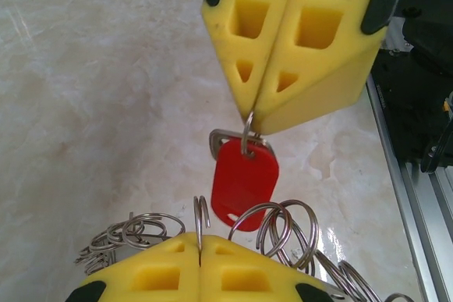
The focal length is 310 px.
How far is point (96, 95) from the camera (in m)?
0.391
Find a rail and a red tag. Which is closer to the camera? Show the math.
Rail: pixel (421, 206), depth ≈ 30.7 cm
Red tag: pixel (243, 179), depth ≈ 10.9 cm
Depths: 10.9 < 30.7
Closer to the camera: red tag
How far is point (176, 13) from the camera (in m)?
0.514
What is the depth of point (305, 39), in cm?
8.7
